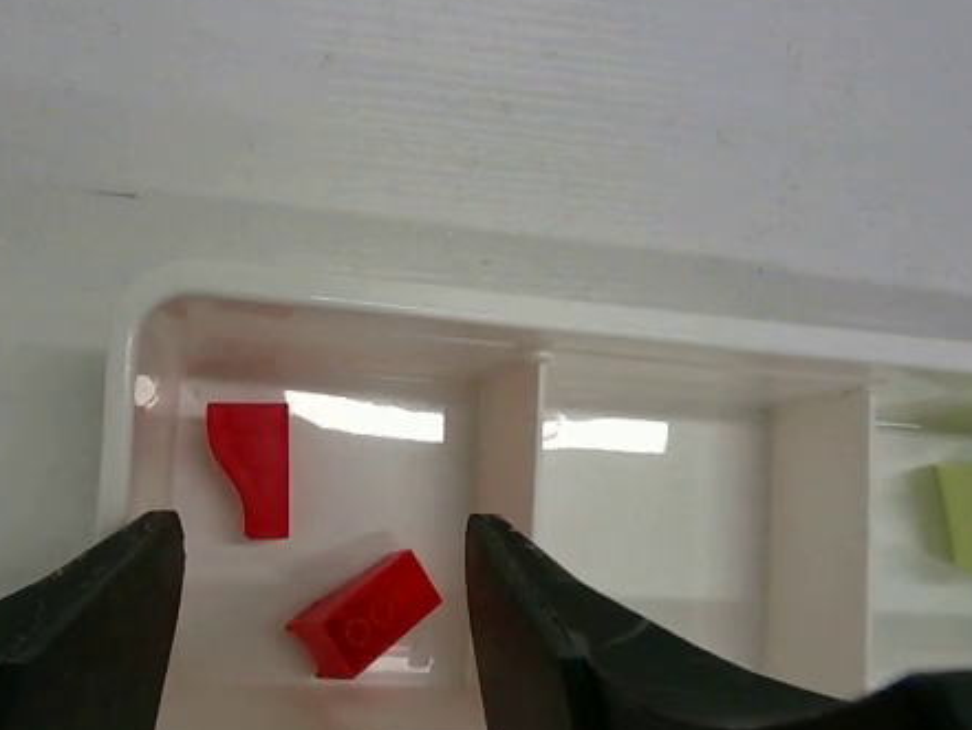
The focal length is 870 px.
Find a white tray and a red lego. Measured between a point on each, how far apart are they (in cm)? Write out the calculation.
White tray: pixel (724, 470), depth: about 24.1 cm
Red lego: pixel (366, 614), depth: about 20.4 cm
Offset in the image plane: about 10.5 cm
Depth offset = 24.1 - 20.4 = 3.7 cm
Straight-line distance = sqrt(offset in the image plane^2 + depth offset^2) = sqrt(10.5^2 + 3.7^2) = 11.1 cm
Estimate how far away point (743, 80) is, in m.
0.256
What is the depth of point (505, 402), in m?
0.207
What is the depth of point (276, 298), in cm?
16.1
